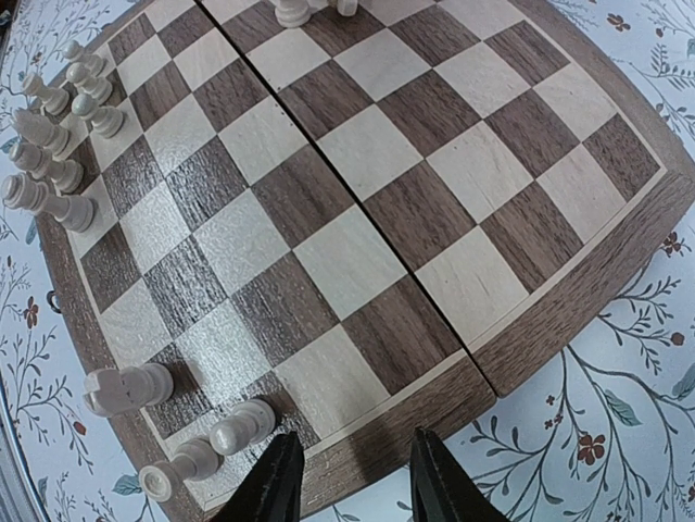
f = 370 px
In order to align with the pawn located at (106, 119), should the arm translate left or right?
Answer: To reach the pawn located at (106, 119), the hand has to go left.
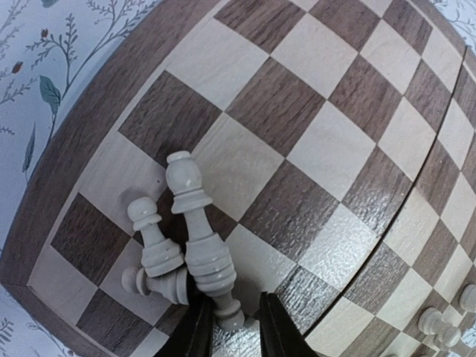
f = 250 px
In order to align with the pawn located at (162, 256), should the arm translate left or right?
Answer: To reach the pawn located at (162, 256), the hand has to go left.
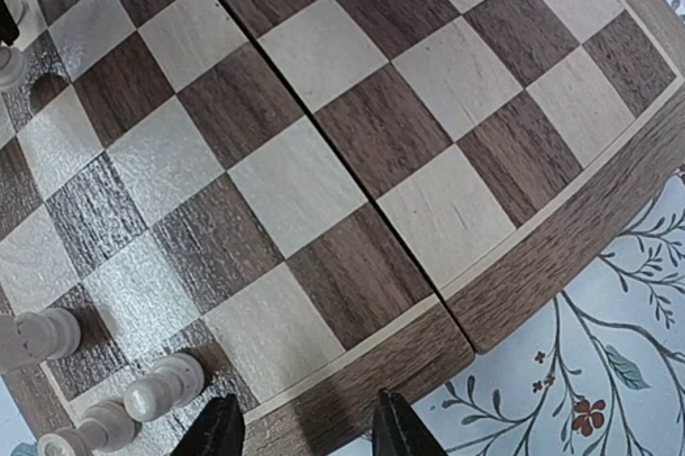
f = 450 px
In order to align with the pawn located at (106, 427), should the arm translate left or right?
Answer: To reach the pawn located at (106, 427), the hand has to go left.
